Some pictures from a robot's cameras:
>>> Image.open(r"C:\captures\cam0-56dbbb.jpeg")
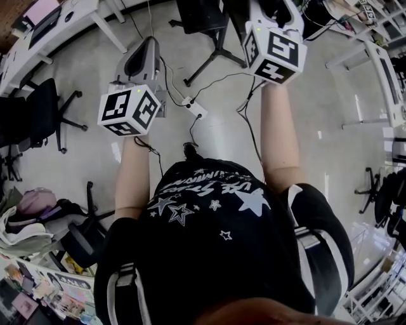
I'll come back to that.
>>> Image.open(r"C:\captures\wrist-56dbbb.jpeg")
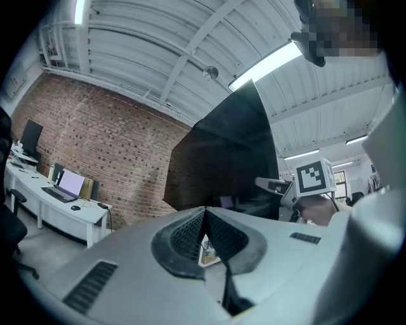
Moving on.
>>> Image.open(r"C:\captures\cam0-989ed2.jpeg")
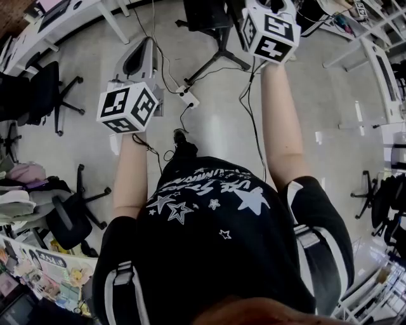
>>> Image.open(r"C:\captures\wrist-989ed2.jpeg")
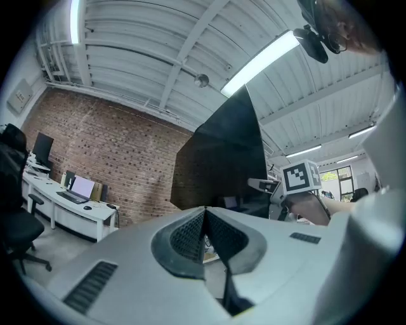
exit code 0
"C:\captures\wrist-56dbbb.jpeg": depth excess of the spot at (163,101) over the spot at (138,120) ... 0.22 meters.
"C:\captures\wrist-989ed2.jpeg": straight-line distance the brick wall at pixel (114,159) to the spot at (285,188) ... 1.96 meters.
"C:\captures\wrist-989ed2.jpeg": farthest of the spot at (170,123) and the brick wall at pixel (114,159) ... The spot at (170,123).
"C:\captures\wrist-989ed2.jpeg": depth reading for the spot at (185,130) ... 2.08 meters.
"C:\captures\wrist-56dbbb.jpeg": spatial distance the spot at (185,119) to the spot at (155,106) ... 0.64 meters.
